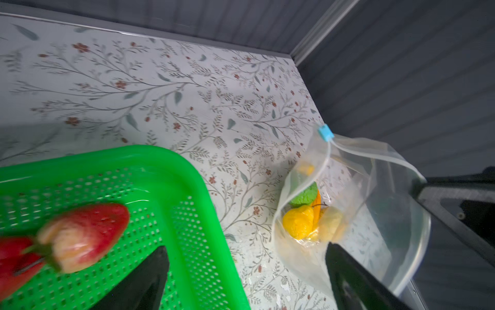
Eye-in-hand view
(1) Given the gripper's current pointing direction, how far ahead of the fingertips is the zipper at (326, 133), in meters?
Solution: 0.097
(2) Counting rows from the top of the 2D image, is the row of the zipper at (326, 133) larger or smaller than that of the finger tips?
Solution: smaller
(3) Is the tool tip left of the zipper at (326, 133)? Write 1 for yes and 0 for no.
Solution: 1
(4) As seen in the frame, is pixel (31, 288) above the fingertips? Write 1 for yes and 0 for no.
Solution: 0
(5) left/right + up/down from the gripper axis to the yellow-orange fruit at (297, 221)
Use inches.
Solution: 3.7 to the right, 6.2 down
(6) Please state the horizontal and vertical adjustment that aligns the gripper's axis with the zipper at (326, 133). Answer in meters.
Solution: 0.078 to the right, 0.030 up
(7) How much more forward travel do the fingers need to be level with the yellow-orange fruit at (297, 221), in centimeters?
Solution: 17.0
